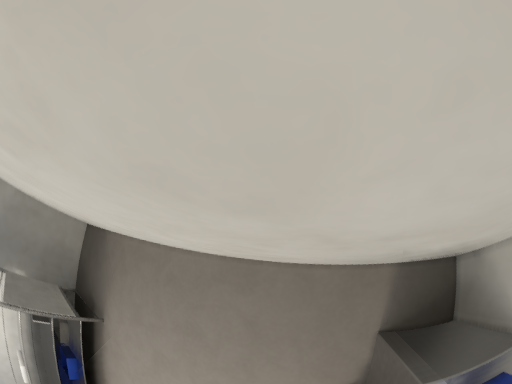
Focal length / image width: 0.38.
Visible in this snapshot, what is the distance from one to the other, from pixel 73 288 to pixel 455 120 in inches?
220.43

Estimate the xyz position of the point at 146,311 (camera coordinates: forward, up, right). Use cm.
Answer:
(186.4, -153.4, -140.5)

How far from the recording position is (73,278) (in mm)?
2718

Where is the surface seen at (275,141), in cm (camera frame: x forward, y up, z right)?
(13.8, 3.7, 1.4)

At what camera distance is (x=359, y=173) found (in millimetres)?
159

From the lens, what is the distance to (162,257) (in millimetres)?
2109

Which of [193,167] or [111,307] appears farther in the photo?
[111,307]

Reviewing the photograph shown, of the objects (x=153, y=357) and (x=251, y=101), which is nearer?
(x=251, y=101)

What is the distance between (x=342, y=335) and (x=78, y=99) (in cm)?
184.7

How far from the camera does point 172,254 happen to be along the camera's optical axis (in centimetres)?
207.3

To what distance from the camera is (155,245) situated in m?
2.228

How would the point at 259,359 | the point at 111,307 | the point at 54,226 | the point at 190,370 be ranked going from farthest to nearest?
the point at 54,226 > the point at 111,307 > the point at 190,370 > the point at 259,359

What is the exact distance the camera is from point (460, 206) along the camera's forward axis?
0.178 metres

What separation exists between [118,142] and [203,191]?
127 mm

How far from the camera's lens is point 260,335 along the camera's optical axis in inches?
54.57

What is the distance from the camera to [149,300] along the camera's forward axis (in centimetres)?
191.7

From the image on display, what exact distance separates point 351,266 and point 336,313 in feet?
1.365

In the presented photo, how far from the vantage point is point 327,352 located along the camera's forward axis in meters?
1.130

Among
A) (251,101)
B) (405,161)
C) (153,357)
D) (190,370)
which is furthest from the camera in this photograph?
(153,357)

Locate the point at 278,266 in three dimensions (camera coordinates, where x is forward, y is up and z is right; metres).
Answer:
(1.616, -0.660, 0.199)

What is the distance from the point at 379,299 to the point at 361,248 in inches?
44.56

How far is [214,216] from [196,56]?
1.045ft

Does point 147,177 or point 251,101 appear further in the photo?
point 147,177
